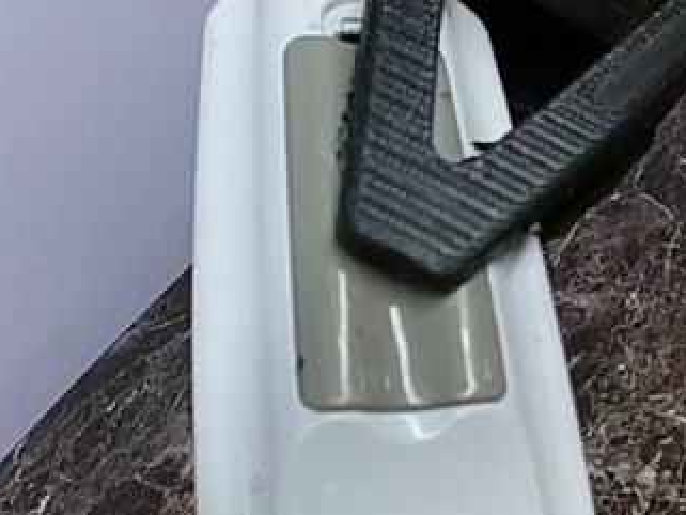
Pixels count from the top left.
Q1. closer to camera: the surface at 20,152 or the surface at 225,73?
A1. surface at 225,73

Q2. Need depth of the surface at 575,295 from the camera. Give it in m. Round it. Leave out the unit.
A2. 0.45

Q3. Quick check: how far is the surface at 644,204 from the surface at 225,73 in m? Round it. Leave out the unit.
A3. 0.45

